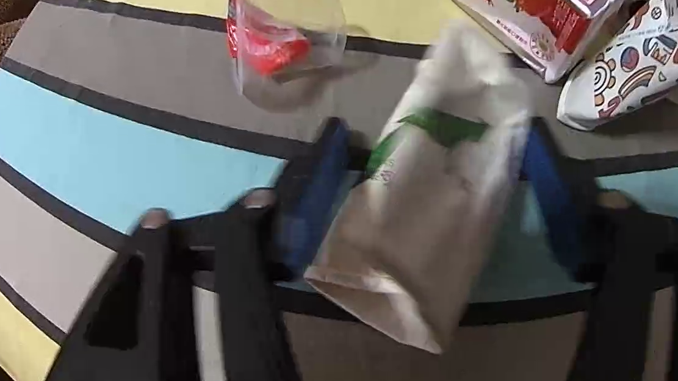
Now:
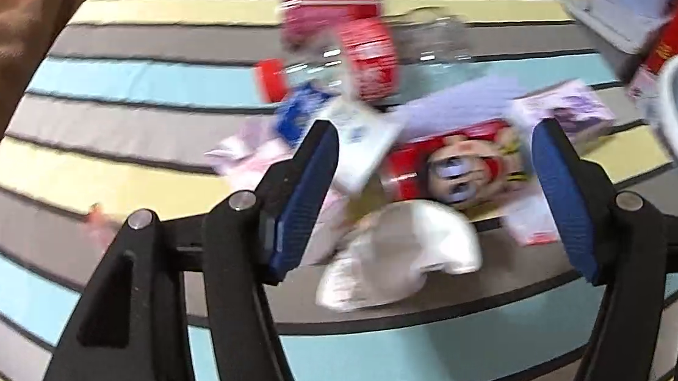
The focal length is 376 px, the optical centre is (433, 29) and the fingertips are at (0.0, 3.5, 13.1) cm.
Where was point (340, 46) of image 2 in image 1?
out of view
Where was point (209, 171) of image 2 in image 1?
out of view
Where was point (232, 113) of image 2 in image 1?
out of view
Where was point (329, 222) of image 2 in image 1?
out of view
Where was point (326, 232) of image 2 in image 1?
[620, 1]
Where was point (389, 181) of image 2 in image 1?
out of view
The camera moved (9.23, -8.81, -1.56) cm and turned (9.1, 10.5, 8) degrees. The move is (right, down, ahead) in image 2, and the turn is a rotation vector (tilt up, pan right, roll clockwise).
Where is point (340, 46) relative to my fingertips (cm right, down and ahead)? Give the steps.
In image 1: out of view, so can't triangulate
Depth ≈ 23.9 cm
Right of the camera = (x − centre x) × depth ÷ focal length = (340 − 433) × 23.9 ÷ 376 = -5.9 cm
Down from the camera = (y − centre y) × depth ÷ focal length = (46 − 29) × 23.9 ÷ 376 = 1.1 cm
Offset = (right, down, depth) − fingertips = (-5.9, 1.1, 23.9) − (0.0, 3.5, 13.1) = (-5.9, -2.4, 10.8) cm
Would the fingertips close on that exact spot? no
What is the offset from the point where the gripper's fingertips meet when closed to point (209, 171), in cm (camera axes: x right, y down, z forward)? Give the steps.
In image 1: out of view, so can't triangulate
Depth ≈ 20.0 cm
Right of the camera ≈ -14.6 cm
Down from the camera ≈ 9.3 cm
Offset = (right, down, depth) − fingertips = (-14.6, 9.3, 20.0) − (0.0, 3.5, 13.1) = (-14.6, 5.8, 6.9) cm
Would the fingertips close on that exact spot? no
